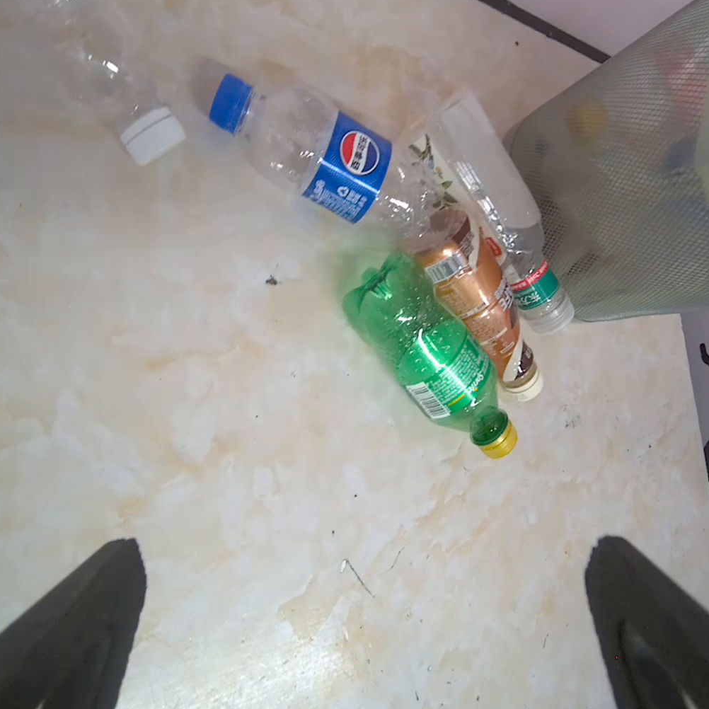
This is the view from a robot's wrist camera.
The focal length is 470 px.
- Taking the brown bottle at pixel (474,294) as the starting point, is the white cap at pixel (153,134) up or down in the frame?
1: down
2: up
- 2: up
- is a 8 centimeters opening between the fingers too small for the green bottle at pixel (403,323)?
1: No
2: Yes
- 1: No
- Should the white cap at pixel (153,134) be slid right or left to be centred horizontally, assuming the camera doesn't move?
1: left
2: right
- 2: right
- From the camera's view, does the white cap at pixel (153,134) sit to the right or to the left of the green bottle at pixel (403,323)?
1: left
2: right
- 1: left
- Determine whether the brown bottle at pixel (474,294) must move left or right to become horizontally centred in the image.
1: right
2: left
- 2: left
